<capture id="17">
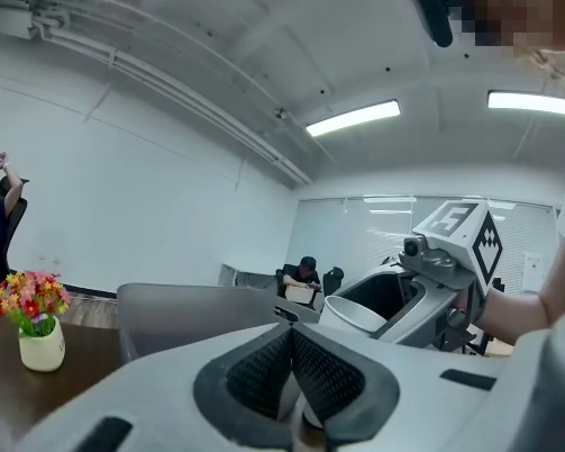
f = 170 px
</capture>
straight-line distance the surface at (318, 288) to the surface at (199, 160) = 2.61m
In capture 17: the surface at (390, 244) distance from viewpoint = 2.18m
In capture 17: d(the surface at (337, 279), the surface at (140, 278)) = 2.73m
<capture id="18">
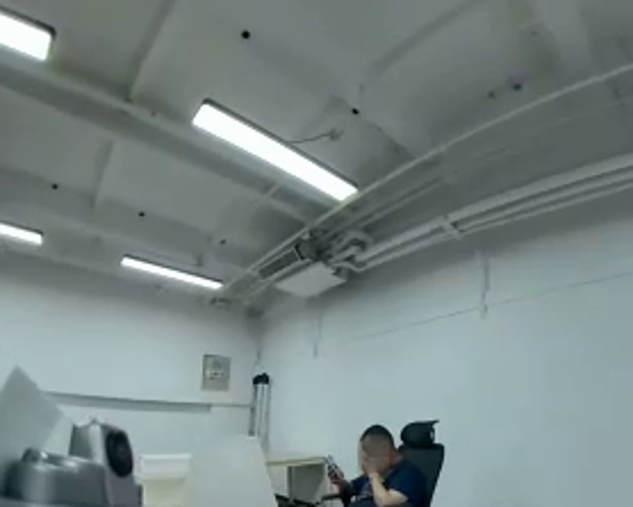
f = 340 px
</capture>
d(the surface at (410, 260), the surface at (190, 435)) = 4.05m
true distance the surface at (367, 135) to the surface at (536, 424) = 2.95m
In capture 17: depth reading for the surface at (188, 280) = 2.33m
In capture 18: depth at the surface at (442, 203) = 3.42m
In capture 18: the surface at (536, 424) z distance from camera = 1.95m
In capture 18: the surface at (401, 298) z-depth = 3.67m
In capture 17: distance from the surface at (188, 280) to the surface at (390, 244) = 3.07m
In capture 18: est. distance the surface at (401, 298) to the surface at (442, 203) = 1.10m
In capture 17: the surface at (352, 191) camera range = 2.86m
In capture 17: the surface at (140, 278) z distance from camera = 1.86m
